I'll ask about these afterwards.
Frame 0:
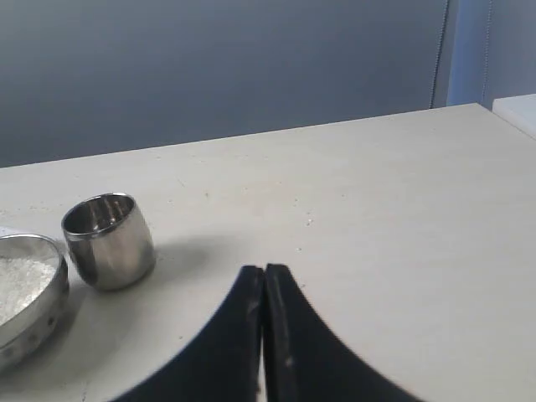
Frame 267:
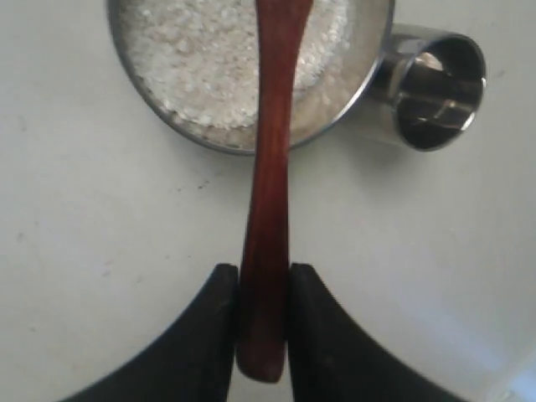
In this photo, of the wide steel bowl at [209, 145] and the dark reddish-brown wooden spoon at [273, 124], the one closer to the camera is the dark reddish-brown wooden spoon.
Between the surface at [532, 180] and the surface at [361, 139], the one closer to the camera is the surface at [361, 139].
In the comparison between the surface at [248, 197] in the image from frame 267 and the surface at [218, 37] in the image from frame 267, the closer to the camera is the surface at [218, 37] in the image from frame 267.
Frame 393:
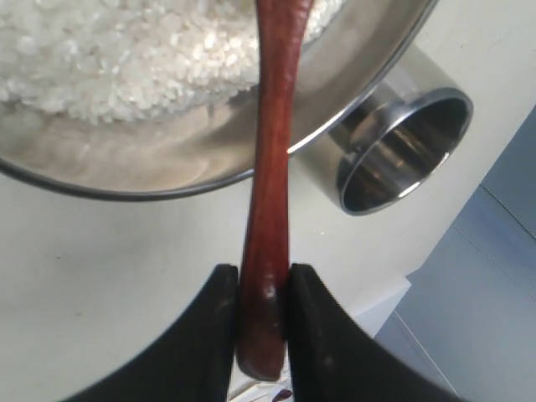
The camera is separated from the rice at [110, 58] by 4.4 inches.
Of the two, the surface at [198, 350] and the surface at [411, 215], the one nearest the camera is the surface at [198, 350].
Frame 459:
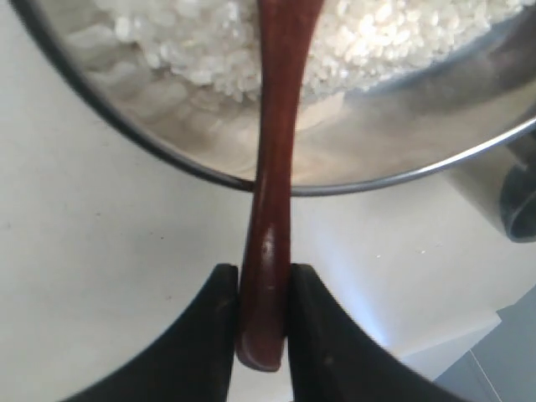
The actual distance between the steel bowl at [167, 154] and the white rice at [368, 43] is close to 2.4 inches.
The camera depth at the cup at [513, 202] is 5.2 inches.
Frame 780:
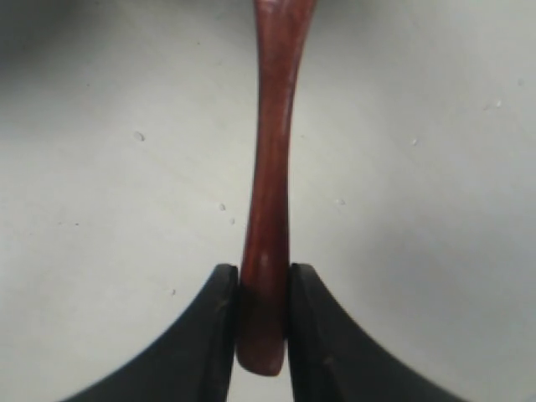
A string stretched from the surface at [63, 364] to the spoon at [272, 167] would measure 8.8 inches.
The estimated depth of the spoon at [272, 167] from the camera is 4.0 inches.
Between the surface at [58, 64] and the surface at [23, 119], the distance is 1.1 inches.
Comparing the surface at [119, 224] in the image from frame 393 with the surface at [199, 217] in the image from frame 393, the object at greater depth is the surface at [199, 217] in the image from frame 393.
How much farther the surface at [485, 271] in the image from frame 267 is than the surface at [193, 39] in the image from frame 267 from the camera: 10.3 inches.
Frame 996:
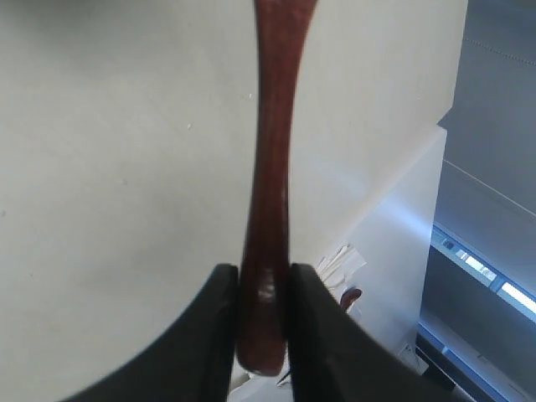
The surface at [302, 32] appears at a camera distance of 3.8 inches.
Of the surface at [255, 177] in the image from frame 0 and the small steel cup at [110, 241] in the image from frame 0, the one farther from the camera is the surface at [255, 177] in the image from frame 0.
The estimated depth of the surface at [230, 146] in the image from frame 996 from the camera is 11.7 inches.
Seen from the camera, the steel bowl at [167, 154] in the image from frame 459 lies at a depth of 3.2 inches.
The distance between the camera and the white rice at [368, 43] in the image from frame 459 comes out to 4.3 inches.
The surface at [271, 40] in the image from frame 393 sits 3.7 inches from the camera.
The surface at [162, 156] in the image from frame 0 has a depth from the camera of 25.8 inches.
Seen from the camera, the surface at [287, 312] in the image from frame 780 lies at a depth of 4.4 inches.
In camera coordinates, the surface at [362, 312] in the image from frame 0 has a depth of 13.4 inches.
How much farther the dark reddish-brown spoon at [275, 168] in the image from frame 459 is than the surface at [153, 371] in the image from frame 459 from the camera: 1.2 inches.
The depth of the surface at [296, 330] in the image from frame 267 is 3.8 inches.
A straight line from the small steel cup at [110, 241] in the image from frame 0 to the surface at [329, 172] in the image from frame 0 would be 11.5 inches long.
